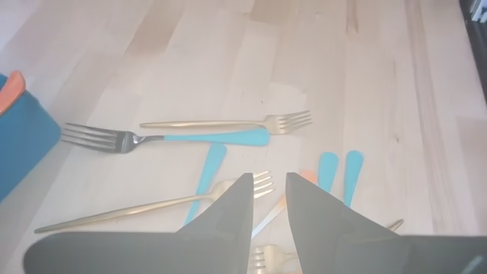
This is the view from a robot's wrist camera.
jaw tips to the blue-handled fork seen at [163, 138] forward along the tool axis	15 centimeters
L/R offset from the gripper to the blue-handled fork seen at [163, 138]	Left: 10 centimeters
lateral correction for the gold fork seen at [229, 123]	Left: 3 centimeters
